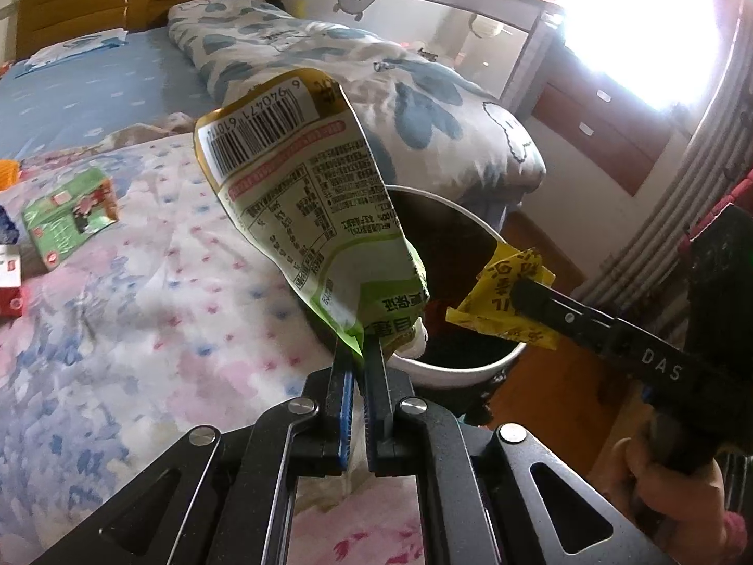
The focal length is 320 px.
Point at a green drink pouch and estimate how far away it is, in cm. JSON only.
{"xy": [313, 211], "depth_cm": 9.4}
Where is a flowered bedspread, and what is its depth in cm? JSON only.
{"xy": [110, 337], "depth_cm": 15.8}
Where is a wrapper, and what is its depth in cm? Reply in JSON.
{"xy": [499, 296], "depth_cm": 16.1}
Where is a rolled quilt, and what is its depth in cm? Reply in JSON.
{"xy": [369, 76], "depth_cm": 46.6}
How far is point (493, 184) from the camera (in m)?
0.49
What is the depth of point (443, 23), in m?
0.78
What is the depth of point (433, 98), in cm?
47.3
